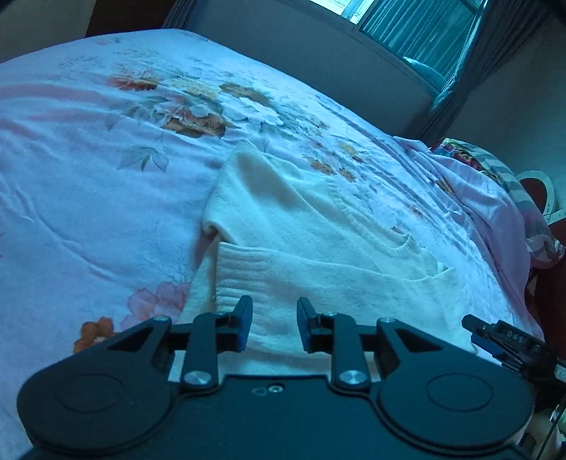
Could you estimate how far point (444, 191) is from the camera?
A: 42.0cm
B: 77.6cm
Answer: B
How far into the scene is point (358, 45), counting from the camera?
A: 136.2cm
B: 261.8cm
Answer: A
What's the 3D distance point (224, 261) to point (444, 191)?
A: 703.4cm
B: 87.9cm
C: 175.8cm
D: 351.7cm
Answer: B
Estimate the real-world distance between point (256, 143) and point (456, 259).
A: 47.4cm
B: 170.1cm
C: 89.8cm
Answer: A
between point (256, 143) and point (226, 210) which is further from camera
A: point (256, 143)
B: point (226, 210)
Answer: A
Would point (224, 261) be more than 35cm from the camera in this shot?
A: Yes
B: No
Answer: B
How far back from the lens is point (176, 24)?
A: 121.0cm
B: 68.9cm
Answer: A
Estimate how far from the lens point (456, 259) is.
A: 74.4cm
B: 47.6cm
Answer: B
